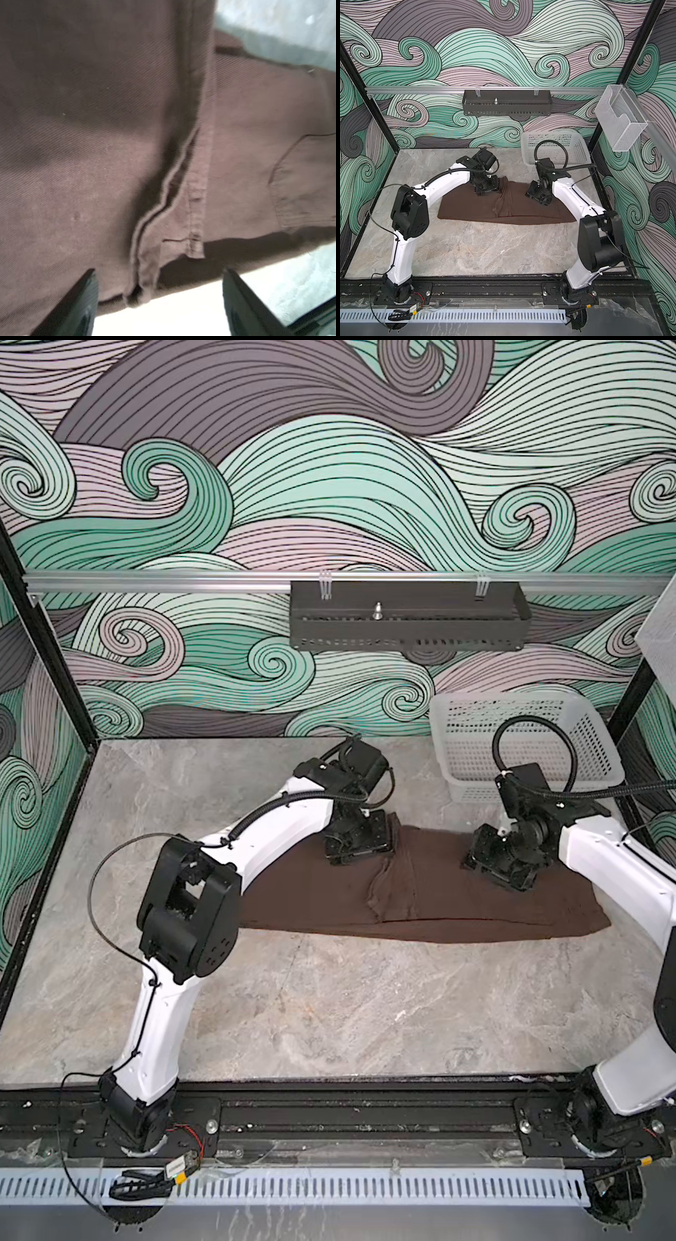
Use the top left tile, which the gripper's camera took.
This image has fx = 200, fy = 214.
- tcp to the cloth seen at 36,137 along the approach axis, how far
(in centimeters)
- Estimated 6.4 centimeters.
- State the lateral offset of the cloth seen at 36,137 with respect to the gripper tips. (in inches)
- 3.2 inches left, more or less.
